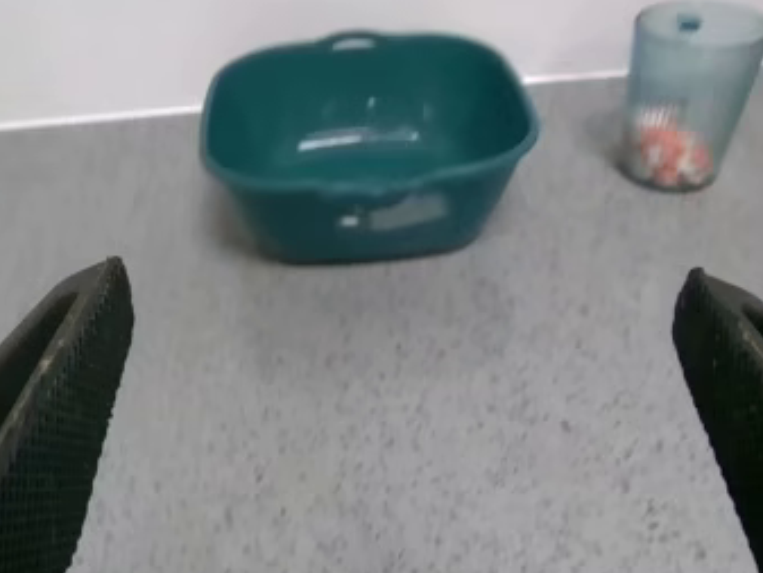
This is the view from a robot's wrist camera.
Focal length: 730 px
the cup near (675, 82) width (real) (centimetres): 7.1
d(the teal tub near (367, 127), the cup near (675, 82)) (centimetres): 22.5
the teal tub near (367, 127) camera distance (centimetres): 58.3
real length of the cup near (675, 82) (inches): 5.3
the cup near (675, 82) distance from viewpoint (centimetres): 46.5
